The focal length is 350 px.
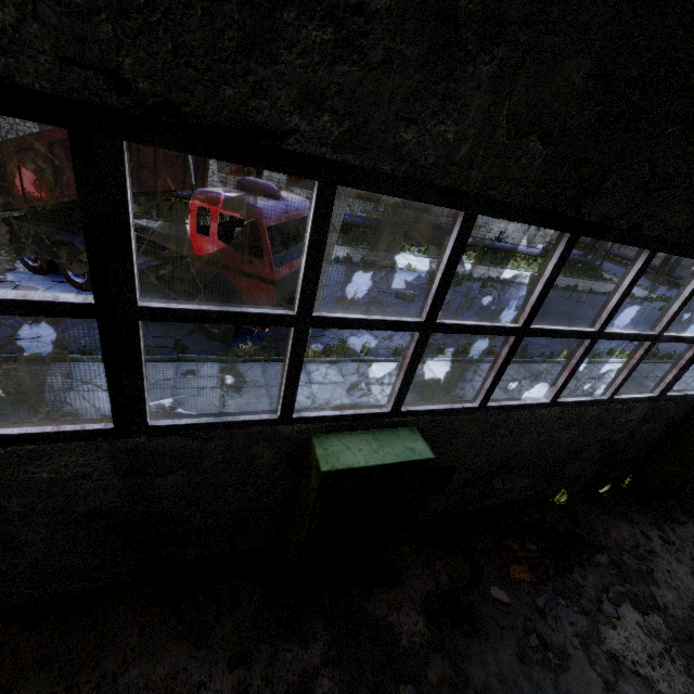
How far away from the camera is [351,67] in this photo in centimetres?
210

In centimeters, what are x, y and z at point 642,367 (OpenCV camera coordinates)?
(1267, 86, 1488)

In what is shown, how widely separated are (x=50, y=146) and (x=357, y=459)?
1002cm

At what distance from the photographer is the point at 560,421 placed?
5.35m

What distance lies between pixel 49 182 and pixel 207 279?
4.49 metres

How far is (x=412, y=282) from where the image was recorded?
58.3 feet

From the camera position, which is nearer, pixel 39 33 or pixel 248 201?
pixel 39 33

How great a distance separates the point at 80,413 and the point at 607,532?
10.2 m

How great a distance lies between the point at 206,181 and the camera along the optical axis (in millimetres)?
10430

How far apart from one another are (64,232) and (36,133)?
2522 millimetres

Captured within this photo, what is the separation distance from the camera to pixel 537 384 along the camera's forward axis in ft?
37.4

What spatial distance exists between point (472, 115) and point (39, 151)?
10.2 metres

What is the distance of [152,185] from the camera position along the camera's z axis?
28.4 feet

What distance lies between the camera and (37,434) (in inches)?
111

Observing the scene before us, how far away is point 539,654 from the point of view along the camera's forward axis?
468 cm

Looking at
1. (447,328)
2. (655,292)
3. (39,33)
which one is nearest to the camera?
(39,33)

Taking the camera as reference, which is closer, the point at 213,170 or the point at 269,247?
the point at 269,247

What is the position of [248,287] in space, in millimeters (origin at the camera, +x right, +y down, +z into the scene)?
(-2320, -1397, 8203)

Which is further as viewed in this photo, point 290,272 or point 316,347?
point 316,347

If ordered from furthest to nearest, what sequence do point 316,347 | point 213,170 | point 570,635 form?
point 213,170, point 316,347, point 570,635

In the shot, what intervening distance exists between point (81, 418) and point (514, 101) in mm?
7828

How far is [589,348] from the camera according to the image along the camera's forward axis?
4.59 m

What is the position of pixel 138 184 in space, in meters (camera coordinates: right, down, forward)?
(-4.96, -3.85, 8.25)
